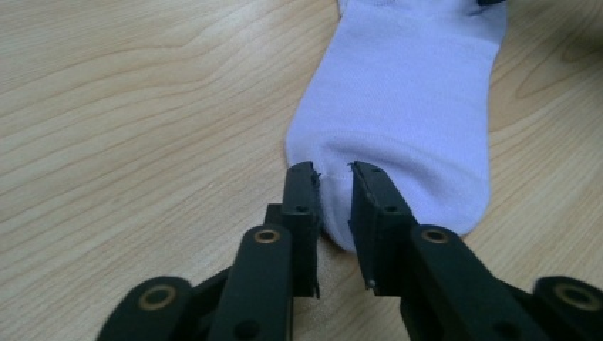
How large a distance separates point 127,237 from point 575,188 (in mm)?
176

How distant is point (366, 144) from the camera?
4.26 inches

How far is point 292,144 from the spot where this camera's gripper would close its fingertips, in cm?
2.2

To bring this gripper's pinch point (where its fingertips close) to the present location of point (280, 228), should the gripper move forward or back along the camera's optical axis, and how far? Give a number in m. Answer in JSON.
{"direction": "back", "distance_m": 0.042}

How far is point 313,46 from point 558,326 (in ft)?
0.470

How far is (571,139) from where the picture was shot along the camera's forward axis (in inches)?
5.57

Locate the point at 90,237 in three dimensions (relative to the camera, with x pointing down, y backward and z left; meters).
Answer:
(0.022, -0.101, 0.070)

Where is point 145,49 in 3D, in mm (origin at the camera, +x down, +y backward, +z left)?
(-58, -145, 74)

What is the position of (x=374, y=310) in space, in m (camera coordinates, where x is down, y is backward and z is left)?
(0.045, -0.098, -0.023)

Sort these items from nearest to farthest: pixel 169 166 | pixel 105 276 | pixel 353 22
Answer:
pixel 105 276, pixel 169 166, pixel 353 22

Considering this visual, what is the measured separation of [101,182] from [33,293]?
39mm

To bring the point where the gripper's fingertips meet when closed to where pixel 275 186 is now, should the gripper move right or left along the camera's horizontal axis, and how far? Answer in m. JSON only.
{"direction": "left", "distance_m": 0.020}

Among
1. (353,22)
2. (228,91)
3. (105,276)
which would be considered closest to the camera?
(105,276)

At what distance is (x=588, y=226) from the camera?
0.394ft

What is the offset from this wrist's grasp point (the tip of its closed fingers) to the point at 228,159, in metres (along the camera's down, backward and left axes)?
(-0.012, -0.007, 0.038)

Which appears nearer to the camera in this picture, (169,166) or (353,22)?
(169,166)

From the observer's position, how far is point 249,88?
139 millimetres

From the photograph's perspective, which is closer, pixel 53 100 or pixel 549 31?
pixel 53 100

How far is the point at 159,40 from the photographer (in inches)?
5.86

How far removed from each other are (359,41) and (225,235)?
115 mm

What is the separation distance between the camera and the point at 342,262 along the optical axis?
0.103m

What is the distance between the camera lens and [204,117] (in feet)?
0.423

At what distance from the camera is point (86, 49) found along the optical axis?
14.1 centimetres

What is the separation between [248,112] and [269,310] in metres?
0.096

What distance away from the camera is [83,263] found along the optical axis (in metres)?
0.097

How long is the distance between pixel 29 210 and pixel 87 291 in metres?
0.037
